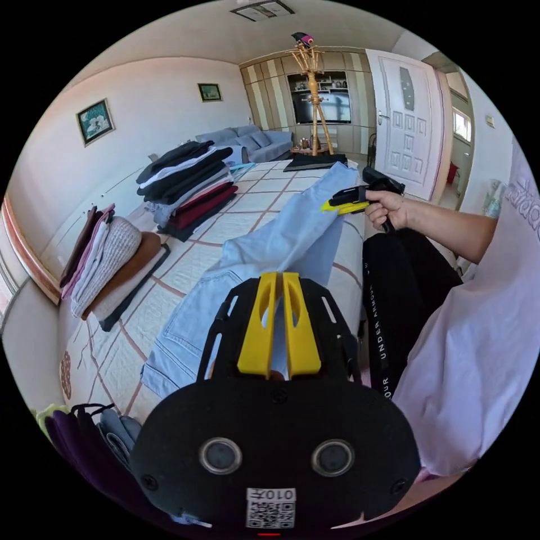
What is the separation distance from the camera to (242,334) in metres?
0.076

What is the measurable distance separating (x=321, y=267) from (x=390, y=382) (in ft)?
1.092

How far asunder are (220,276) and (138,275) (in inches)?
15.69

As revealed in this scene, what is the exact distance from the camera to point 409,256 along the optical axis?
39.4 centimetres

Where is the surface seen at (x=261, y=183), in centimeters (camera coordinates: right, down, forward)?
(-6.2, -57.2, 88.0)

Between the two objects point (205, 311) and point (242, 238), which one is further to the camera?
point (242, 238)

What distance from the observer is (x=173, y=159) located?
44.9 centimetres

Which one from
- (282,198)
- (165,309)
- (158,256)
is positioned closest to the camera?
(165,309)

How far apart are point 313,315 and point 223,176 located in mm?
809

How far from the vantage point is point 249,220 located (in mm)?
607

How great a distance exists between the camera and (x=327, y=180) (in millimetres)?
681

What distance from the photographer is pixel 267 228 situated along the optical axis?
50.9cm

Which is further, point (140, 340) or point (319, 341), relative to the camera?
point (140, 340)

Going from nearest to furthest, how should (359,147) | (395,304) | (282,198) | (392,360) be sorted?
1. (392,360)
2. (395,304)
3. (282,198)
4. (359,147)

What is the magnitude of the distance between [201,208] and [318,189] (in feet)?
1.749

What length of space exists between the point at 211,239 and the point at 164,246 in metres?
0.231

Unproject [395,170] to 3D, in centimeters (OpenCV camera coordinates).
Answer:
(198.9, -169.4, 169.8)

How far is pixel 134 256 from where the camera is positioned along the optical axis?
1.462 ft

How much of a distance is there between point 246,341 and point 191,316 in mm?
295

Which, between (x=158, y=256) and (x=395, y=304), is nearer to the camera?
(x=395, y=304)

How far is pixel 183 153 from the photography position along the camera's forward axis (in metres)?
0.470

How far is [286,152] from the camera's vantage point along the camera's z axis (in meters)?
3.176

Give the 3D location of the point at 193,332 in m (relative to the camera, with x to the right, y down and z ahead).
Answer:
(-0.160, 0.116, 0.290)
